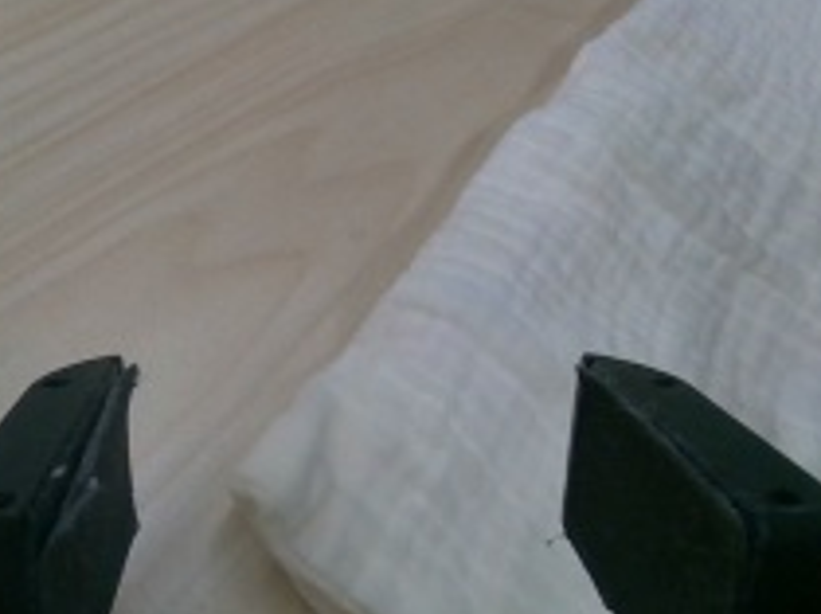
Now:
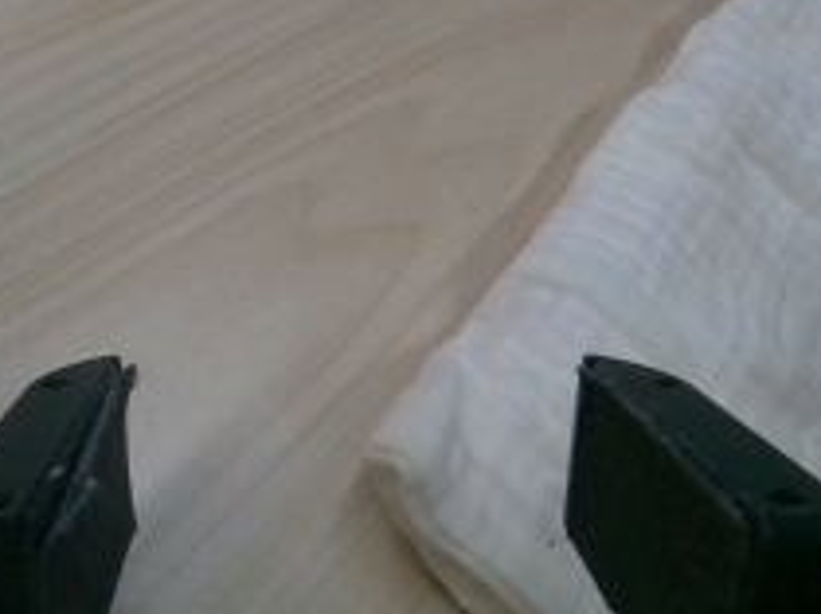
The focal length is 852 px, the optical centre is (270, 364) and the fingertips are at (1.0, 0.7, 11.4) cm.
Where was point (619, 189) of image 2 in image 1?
[497, 212]
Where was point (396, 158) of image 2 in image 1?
[286, 185]
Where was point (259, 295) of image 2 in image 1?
[143, 326]
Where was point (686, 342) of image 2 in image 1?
[555, 360]
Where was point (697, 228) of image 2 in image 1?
[574, 248]
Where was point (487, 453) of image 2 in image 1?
[352, 480]
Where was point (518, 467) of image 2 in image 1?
[382, 493]
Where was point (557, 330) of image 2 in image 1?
[427, 354]
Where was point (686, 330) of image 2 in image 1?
[555, 349]
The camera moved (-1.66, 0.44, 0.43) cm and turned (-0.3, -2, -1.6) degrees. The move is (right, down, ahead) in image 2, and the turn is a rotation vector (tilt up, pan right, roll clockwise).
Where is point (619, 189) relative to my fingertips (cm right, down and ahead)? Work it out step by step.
Match in image 1: (497, 212)
Lens distortion: small
With the camera's turn undone = (497, 212) rotated by (0.3, 2, 1.6) degrees = (534, 213)
Disparity in x = 534 − 619 = -85 px
Pixels from centre = 534 − 270 = 264 px
Depth = (focal length × move right − pixels from centre × move ahead) ÷ disparity = (852 × (-1.66) − 264 × 0.43) ÷ (-85) = (-1414.32 − 113.52) ÷ (-85) = -1527.84 ÷ (-85) = 18.0 cm
Right of the camera = (x − centre x) × depth ÷ focal length = (619 − 270) × 18.0 ÷ 852 = 7.4 cm
Down from the camera = (y − centre y) × depth ÷ focal length = (189 − 364) × 18.0 ÷ 852 = -3.7 cm
From the fingertips = (right, down, depth) − fingertips = (7.4, -3.7, 18.0) − (1.0, 0.7, 11.4) = (6.4, -4.4, 6.6) cm
Between the fingers? no
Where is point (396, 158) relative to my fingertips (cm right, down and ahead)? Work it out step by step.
Match in image 1: (286, 185)
Lens distortion: small
With the camera's turn undone = (286, 185) rotated by (0.3, 2, 1.6) degrees = (321, 181)
Disparity in x = 321 − 396 = -75 px
Pixels from centre = 321 − 270 = 51 px
Depth = (focal length × move right − pixels from centre × move ahead) ÷ disparity = (852 × (-1.66) − 51 × 0.43) ÷ (-75) = (-1414.32 − 21.93) ÷ (-75) = -1436.25 ÷ (-75) = 19.1 cm
Right of the camera = (x − centre x) × depth ÷ focal length = (396 − 270) × 19.1 ÷ 852 = 2.8 cm
Down from the camera = (y − centre y) × depth ÷ focal length = (158 − 364) × 19.1 ÷ 852 = -4.6 cm
From the fingertips = (right, down, depth) − fingertips = (2.8, -4.6, 19.1) − (1.0, 0.7, 11.4) = (1.8, -5.3, 7.7) cm
Between the fingers? no
